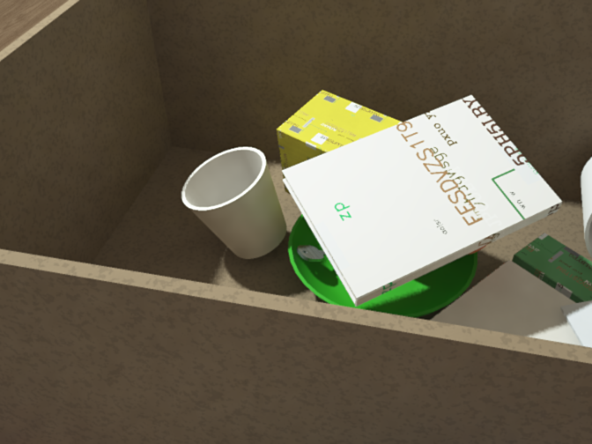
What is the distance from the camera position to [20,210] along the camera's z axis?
0.462 meters

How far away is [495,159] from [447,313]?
0.127 m

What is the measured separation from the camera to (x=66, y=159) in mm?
511

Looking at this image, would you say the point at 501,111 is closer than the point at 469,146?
No

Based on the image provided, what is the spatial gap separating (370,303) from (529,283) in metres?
0.135

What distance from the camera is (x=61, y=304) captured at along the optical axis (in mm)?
283

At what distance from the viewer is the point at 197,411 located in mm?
320

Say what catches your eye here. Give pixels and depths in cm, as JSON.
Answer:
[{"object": "key", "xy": [310, 253], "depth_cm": 53.9}, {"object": "book", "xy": [417, 196], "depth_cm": 45.6}]

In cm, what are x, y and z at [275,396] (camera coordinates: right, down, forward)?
(-1.0, 8.4, 29.4)

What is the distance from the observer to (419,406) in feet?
0.893

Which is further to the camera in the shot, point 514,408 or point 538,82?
point 538,82

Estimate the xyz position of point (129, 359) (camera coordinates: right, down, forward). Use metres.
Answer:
(-0.081, 0.068, 0.302)

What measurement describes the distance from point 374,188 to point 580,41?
0.809 ft

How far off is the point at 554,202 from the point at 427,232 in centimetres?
10.2

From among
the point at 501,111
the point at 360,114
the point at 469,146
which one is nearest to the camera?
the point at 469,146

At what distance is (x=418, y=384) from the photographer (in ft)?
0.858

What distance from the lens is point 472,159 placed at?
1.552 ft

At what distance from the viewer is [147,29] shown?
61.8 cm
